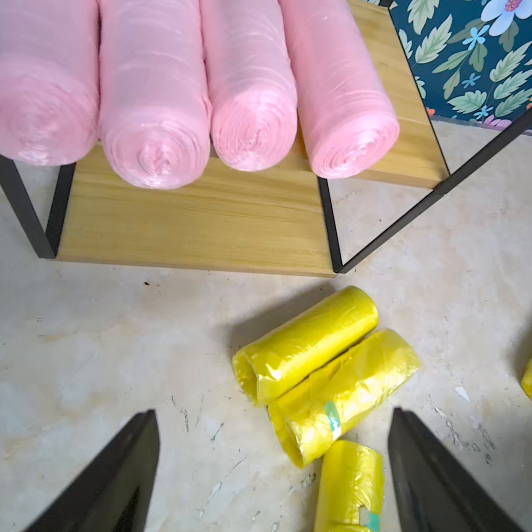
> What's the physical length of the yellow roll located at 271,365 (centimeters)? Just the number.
14.7
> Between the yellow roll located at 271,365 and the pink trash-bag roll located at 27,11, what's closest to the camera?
pink trash-bag roll
